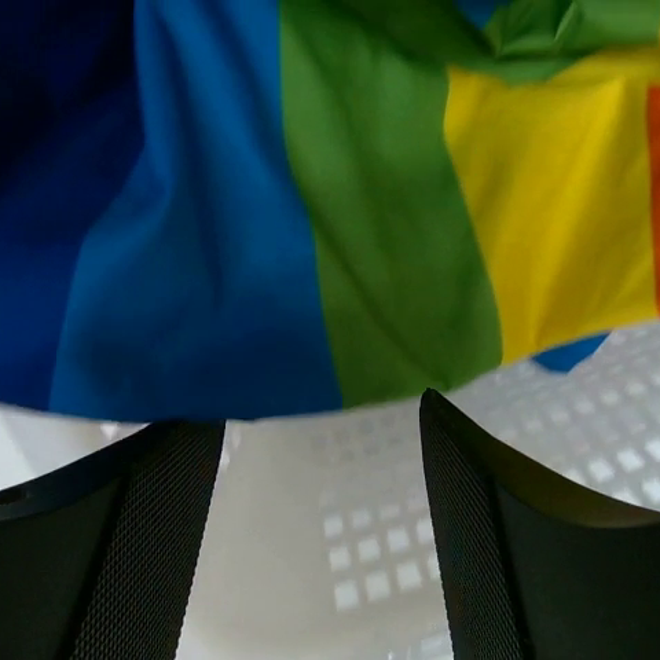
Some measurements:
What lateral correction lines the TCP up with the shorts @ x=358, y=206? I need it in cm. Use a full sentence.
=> Compared with the fingertips, the shorts @ x=358, y=206 sits off to the side by 1.0 centimetres right.
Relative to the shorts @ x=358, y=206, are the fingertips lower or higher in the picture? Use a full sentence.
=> The fingertips are lower in the picture.
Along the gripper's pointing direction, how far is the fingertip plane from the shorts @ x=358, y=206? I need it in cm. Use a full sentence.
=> The shorts @ x=358, y=206 lies ahead of the gripper tips, along the gripper axis, by 4.4 centimetres.
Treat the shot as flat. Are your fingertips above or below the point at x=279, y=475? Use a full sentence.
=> In the shot, the fingertips are above the point at x=279, y=475.
